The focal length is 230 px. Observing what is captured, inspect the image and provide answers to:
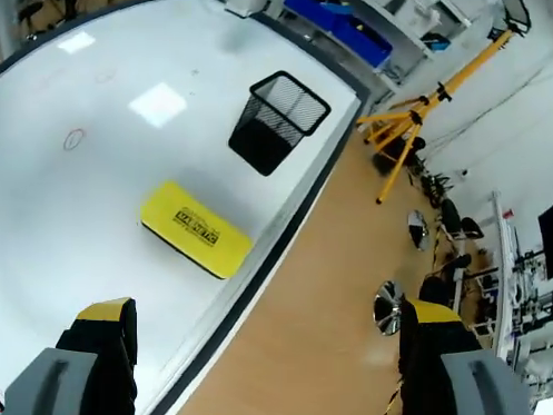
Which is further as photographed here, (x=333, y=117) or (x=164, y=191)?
(x=333, y=117)

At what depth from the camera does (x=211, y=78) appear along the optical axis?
32.9cm

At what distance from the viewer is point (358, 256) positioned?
1.37 meters

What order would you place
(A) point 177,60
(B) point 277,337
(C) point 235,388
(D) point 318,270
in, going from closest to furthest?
(A) point 177,60 → (C) point 235,388 → (B) point 277,337 → (D) point 318,270

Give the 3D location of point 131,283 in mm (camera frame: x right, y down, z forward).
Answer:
(-138, 74, 187)

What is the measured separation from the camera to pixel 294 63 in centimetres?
45.2

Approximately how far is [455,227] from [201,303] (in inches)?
71.22

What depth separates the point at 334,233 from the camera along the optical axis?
1355 millimetres

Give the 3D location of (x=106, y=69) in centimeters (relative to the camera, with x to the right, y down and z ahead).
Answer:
(-26.8, -21.8, 24.9)

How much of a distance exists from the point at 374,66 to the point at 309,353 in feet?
6.10

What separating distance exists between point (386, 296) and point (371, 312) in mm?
163

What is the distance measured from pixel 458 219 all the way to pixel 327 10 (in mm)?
1777

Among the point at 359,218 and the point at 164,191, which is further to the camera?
the point at 359,218

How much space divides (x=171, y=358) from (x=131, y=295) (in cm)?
7.3

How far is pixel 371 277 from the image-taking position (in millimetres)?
1355

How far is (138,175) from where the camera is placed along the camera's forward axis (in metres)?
0.23

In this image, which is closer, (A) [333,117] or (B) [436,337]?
(B) [436,337]

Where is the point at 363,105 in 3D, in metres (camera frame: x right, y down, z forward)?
(0.218, -0.253, 0.516)

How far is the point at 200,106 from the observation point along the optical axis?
299 mm

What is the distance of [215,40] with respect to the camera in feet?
1.24

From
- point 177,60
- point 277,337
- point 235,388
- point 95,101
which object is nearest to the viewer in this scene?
point 95,101

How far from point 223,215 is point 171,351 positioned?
0.514 feet

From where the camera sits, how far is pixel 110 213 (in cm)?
19.9
